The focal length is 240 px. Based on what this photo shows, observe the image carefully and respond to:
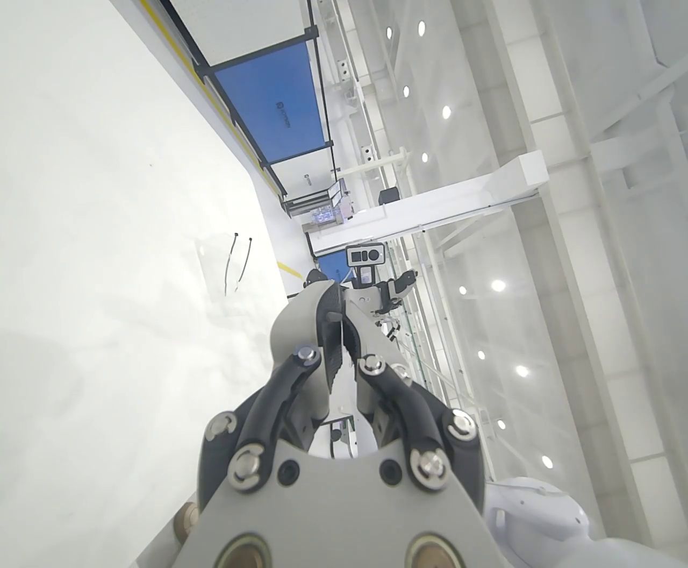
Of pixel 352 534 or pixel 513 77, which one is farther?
pixel 513 77

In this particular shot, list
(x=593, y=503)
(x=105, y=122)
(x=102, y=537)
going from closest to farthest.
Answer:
(x=102, y=537) → (x=105, y=122) → (x=593, y=503)

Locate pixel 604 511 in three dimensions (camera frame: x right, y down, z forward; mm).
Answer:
(3096, 2582, 2757)

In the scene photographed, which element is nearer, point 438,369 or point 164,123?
point 164,123

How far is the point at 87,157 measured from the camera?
0.212 meters

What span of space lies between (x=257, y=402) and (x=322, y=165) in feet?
9.378

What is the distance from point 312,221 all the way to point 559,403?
3.936 meters

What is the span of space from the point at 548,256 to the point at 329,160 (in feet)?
9.019

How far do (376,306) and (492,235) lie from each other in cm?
385.9

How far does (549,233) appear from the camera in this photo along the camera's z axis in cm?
274.4

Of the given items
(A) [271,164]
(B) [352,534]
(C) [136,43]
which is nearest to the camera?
(B) [352,534]

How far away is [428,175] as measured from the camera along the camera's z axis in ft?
13.720

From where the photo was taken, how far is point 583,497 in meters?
2.918

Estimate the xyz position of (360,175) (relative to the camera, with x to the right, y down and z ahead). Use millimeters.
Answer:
(432, -2001, 4269)

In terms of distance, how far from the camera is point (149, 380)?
0.221 m

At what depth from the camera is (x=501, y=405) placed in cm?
388.6

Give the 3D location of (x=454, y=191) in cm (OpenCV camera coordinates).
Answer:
(143.6, -116.6, 291.3)

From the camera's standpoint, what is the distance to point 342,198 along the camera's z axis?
3176mm

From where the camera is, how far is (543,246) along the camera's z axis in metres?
2.832

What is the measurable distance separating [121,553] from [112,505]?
0.033m

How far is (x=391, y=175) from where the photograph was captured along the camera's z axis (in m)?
4.506

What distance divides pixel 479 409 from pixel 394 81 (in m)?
5.925

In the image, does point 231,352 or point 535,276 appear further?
point 535,276
